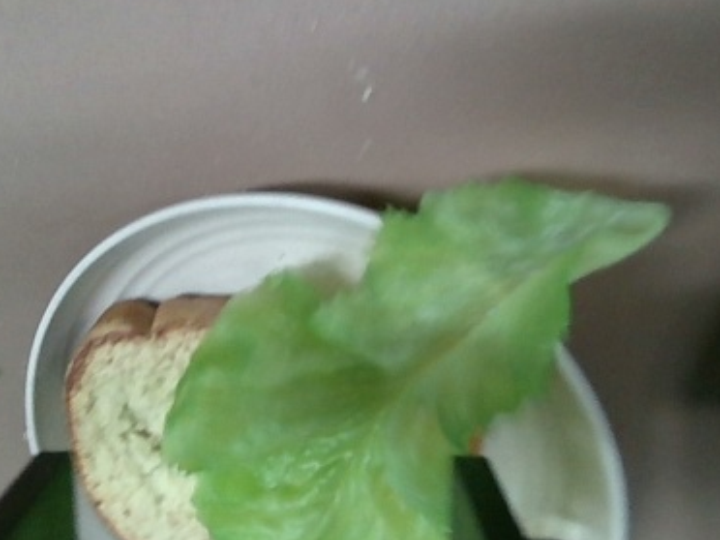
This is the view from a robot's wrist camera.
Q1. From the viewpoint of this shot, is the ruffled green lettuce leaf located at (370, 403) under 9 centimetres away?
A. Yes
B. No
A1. B

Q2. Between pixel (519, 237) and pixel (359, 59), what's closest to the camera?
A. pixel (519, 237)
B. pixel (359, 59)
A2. A

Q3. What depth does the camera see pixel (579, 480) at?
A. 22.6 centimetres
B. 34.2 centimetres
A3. A

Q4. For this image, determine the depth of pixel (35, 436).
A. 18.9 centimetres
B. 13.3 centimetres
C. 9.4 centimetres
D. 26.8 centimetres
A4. D

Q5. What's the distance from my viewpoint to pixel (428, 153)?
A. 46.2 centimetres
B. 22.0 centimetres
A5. B

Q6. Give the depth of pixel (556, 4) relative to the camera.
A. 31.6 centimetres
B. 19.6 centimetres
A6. B

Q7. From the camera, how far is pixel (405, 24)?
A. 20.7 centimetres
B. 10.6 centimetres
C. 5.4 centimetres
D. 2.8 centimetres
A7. A

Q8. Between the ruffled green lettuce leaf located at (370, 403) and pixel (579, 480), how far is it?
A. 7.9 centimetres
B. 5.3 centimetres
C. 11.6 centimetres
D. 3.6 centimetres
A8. A

